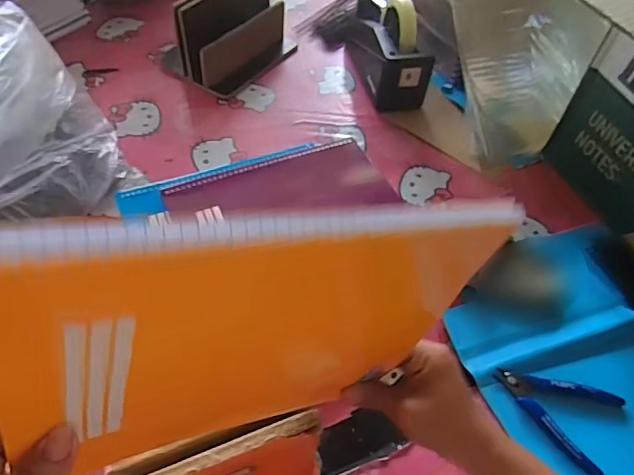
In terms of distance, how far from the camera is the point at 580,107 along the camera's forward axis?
656 millimetres

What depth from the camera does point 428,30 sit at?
886mm

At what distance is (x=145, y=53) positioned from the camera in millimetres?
825

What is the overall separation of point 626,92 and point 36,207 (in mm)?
690

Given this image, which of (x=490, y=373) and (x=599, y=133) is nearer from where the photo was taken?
(x=490, y=373)

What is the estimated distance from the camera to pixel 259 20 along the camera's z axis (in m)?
0.823

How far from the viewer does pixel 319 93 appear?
0.806 meters

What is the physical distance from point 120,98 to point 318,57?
0.343 metres

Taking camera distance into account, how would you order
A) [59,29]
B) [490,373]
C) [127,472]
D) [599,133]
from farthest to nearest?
[59,29] > [599,133] > [490,373] > [127,472]

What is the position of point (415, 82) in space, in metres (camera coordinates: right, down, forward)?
(0.145, -0.228, 0.742)

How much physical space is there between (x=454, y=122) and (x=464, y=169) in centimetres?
8.6

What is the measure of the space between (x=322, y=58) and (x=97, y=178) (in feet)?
1.530

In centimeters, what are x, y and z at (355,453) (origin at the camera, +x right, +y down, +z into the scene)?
(3.6, 20.5, 45.6)

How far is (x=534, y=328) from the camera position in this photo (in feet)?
1.805

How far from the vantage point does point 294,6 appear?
98.1 cm

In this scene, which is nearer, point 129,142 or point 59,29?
point 129,142

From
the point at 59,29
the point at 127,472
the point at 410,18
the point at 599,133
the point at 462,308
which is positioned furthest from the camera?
the point at 59,29

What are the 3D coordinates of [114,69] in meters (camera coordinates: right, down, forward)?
(-0.324, -0.268, 0.795)

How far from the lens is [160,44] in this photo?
0.836 metres

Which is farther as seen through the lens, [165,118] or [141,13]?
[141,13]

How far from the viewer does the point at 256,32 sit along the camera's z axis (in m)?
0.824

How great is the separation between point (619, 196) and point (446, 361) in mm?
411

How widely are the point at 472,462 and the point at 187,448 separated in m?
0.203
